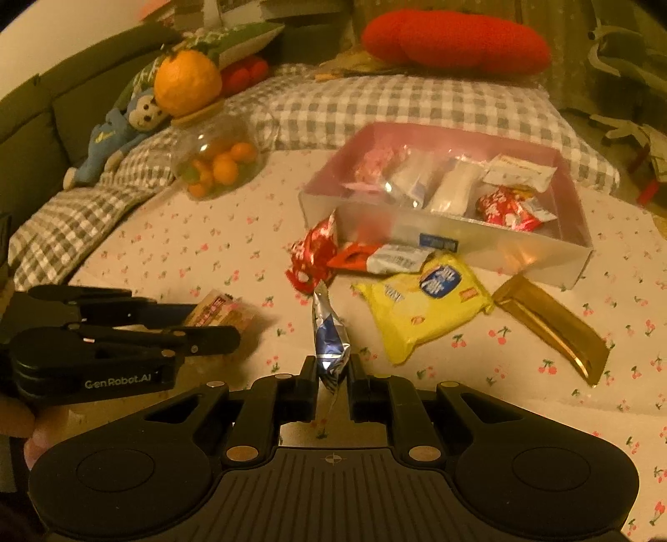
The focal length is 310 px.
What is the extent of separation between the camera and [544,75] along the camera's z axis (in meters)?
1.213

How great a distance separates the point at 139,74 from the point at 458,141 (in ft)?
2.589

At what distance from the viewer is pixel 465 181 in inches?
11.08

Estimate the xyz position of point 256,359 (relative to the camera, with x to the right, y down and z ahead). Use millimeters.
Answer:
(-57, 53, 221)

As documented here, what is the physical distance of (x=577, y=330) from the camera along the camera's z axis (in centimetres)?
17.1

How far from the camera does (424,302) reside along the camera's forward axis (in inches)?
7.83

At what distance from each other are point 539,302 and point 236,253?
282 millimetres

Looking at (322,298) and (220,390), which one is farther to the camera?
(322,298)

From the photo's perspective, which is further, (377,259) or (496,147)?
(496,147)

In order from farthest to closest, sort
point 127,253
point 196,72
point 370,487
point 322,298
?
1. point 127,253
2. point 196,72
3. point 322,298
4. point 370,487

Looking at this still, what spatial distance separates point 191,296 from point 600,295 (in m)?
0.377

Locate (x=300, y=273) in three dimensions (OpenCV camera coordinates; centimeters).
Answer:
(-2.7, -1.2, 25.3)

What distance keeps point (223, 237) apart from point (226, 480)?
0.324 m

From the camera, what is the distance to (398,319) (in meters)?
0.195

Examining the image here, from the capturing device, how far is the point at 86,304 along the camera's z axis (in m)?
0.157

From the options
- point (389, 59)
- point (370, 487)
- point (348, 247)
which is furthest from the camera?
point (389, 59)

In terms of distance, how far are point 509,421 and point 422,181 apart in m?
0.281

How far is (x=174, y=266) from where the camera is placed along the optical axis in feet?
1.054

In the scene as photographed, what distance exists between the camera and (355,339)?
8.49 inches

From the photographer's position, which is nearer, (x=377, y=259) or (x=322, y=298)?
(x=322, y=298)

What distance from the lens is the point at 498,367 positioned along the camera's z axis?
0.180 m

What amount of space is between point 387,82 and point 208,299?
458 mm

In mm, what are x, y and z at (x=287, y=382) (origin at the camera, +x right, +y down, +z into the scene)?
(-15, 31, 98)
